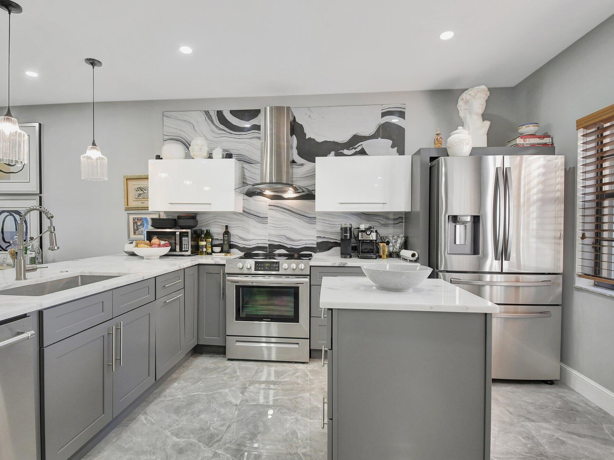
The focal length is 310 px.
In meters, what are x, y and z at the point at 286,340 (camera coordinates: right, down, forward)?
(-0.20, 1.06, 2.96)

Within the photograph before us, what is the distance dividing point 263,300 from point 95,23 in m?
2.55

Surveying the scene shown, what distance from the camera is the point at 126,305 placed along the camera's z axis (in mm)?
1965

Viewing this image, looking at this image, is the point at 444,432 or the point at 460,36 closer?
the point at 444,432

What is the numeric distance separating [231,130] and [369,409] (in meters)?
3.20

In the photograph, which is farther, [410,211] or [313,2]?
[410,211]

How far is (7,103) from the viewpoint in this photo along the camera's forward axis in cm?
370

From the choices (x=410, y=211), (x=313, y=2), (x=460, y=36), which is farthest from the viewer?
(x=410, y=211)

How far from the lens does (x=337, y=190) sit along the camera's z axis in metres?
3.18

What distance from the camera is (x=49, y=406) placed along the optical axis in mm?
1370

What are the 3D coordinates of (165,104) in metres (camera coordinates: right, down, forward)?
(-1.69, -1.50, 3.65)

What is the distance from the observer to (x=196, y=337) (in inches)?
120

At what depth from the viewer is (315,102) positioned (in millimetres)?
3532

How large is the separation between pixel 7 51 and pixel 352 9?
2.80 metres

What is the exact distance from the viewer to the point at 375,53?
2.63m

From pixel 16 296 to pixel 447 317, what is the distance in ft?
6.72

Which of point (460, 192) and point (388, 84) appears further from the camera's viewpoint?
point (388, 84)

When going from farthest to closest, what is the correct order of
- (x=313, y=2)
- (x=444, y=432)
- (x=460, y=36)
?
(x=460, y=36), (x=313, y=2), (x=444, y=432)

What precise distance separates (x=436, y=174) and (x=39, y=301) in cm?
282

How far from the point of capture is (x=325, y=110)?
139 inches

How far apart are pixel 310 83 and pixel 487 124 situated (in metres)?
1.79

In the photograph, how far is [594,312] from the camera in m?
2.36

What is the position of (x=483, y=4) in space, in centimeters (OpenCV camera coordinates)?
(113, -145, 204)
